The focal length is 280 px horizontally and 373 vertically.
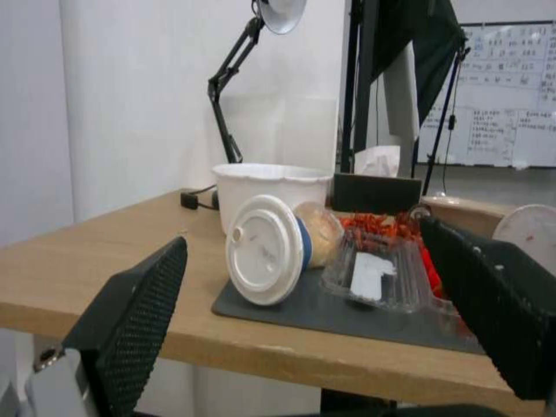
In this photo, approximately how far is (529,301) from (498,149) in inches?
116.57

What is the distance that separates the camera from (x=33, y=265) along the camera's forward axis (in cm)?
34.6

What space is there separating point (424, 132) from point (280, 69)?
204.2 centimetres

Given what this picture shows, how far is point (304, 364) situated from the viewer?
0.230 m

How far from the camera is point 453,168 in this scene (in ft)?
8.848

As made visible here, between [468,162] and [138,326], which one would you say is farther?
[468,162]

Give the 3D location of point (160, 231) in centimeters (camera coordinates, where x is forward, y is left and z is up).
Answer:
(49.8, 20.8, -2.3)

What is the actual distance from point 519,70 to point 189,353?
3028 mm

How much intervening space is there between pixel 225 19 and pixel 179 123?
0.271 metres

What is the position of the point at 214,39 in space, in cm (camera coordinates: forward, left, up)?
(83.1, 19.0, 39.0)

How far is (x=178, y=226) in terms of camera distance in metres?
0.534

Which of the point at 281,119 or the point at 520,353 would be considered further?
the point at 281,119

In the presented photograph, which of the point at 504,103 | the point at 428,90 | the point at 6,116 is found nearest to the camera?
the point at 6,116

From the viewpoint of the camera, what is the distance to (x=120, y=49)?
0.869 meters

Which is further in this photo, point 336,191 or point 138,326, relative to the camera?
point 336,191

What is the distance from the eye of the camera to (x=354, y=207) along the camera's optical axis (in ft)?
2.407

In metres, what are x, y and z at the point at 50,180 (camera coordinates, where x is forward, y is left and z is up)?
(0.858, 0.704, 0.077)

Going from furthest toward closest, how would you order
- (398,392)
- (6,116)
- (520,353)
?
1. (6,116)
2. (398,392)
3. (520,353)

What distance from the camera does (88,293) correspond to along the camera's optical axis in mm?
295

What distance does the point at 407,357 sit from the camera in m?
0.234

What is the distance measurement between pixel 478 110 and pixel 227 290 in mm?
2757

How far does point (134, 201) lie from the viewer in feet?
3.082

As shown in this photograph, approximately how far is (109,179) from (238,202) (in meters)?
0.721
